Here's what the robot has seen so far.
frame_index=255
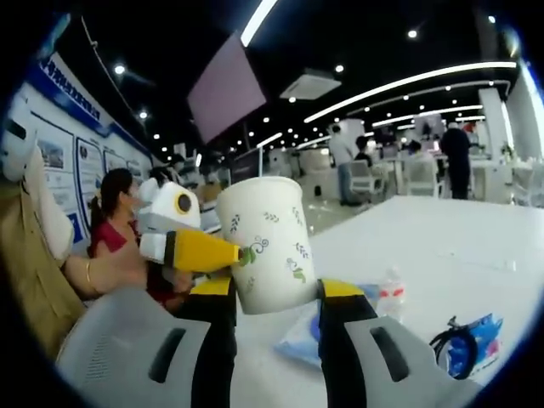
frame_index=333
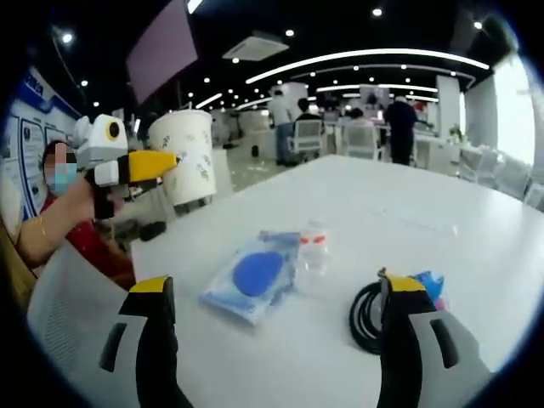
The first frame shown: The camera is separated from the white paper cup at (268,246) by 0.1 metres.
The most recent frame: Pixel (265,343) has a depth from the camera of 0.2 metres.
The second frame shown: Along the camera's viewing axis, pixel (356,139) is 2.3 metres out.
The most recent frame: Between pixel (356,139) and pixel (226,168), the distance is 1.8 metres.
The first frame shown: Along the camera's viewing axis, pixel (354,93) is 3.5 metres out.
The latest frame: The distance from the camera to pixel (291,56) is 3.3 metres.
